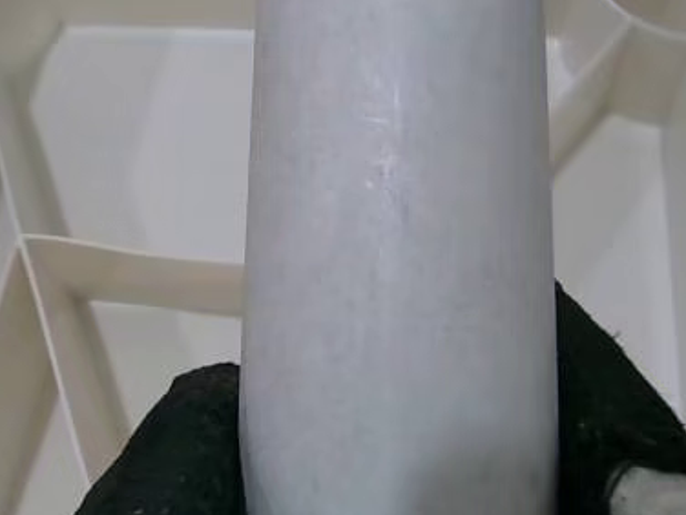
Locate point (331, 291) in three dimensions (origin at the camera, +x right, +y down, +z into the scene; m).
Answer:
(-0.001, 0.003, 0.069)

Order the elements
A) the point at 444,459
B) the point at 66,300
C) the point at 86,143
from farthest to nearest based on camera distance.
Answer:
the point at 86,143, the point at 66,300, the point at 444,459

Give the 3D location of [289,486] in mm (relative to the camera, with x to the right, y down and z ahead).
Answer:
(-5, 21, 67)

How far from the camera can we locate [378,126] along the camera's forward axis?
7.3 cm

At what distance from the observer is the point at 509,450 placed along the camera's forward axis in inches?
2.57

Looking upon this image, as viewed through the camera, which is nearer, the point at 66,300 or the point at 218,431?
the point at 218,431

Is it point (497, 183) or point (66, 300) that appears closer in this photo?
point (497, 183)

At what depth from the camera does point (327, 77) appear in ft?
0.249

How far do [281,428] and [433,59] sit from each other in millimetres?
39

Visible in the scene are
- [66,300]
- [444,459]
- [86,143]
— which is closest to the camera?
[444,459]

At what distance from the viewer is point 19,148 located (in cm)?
22.4

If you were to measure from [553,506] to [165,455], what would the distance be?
3.7cm

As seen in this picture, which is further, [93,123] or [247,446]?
[93,123]

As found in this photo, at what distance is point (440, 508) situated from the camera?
2.45 inches

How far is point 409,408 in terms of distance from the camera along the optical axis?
6.4cm

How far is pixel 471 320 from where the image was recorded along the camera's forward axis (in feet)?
0.221

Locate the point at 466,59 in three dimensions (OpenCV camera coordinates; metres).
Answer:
(0.012, -0.020, 0.076)

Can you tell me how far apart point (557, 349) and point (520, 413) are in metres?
0.013

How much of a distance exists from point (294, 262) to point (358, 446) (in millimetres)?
19

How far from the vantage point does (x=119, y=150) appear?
0.740ft

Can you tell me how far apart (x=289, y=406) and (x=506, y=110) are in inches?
1.45

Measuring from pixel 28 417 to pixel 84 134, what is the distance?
9.4 cm

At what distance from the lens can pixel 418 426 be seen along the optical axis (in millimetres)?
64
